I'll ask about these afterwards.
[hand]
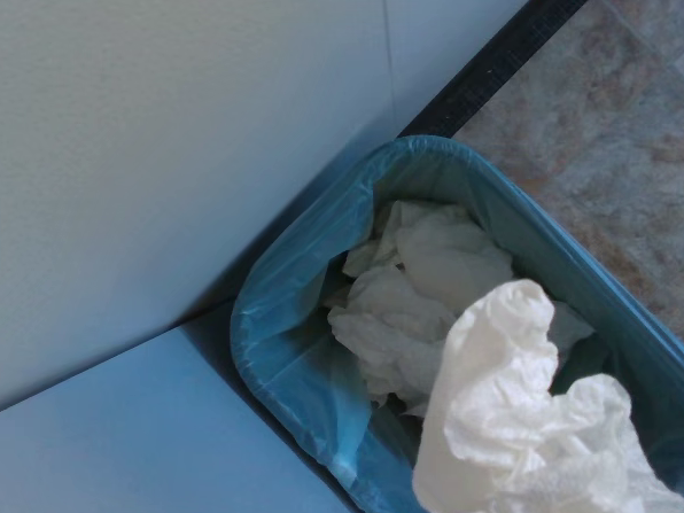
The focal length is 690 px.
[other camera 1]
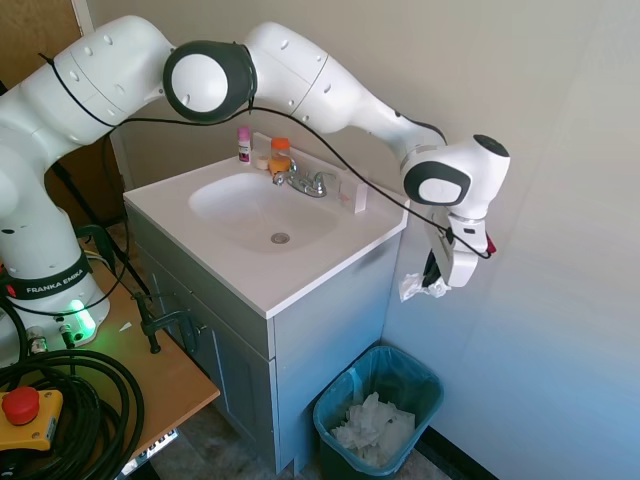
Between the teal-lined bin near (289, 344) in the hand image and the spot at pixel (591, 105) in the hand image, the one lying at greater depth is the spot at pixel (591, 105) in the hand image.
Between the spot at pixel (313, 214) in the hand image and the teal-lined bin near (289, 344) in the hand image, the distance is 0.147 m.
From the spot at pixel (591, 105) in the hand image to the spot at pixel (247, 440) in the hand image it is 0.638 m.
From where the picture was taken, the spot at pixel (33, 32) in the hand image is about 0.136 m away.
